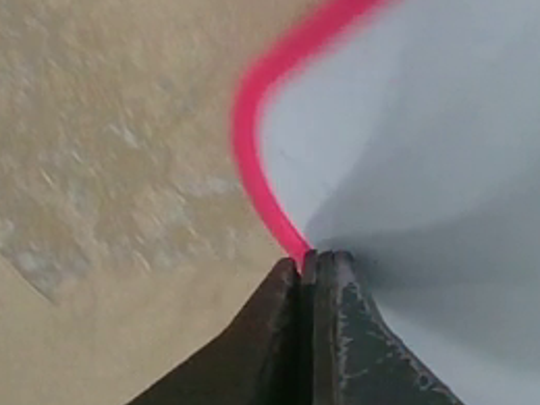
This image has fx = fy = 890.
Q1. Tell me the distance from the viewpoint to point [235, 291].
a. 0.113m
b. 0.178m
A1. b.

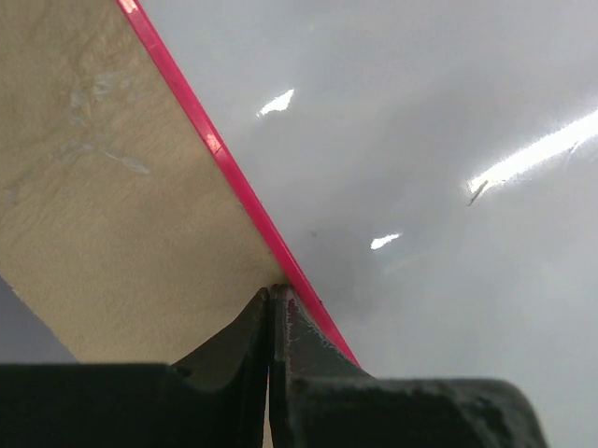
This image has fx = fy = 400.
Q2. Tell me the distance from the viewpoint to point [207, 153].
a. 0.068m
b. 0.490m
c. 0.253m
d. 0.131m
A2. d.

